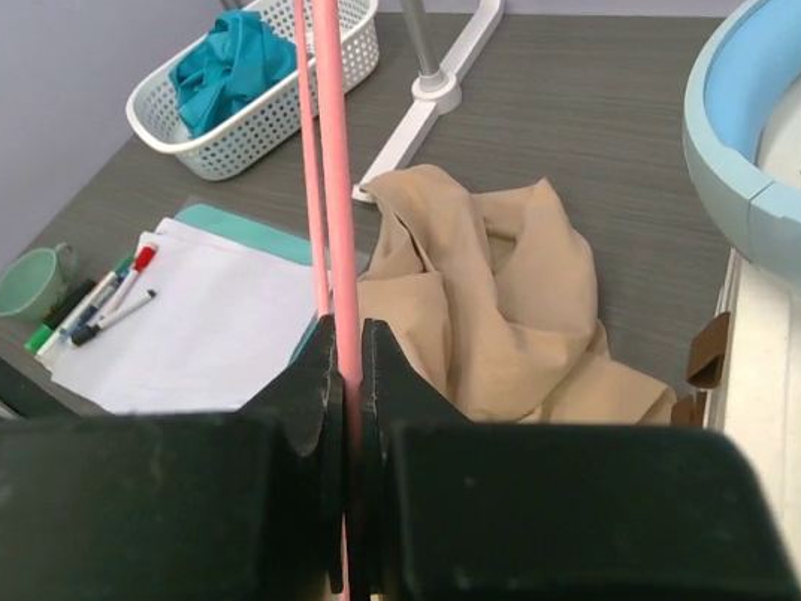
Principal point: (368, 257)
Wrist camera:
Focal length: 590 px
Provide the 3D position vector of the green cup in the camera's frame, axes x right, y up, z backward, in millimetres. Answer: (-413, -38, -707)
